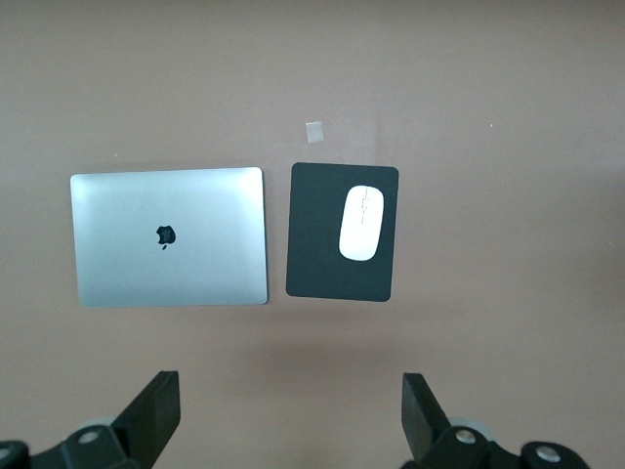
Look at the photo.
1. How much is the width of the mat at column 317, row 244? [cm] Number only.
16.2
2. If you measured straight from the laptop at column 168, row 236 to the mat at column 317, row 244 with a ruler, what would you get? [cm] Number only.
23.4
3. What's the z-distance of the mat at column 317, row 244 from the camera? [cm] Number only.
59.1
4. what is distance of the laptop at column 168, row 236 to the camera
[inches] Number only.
23.2
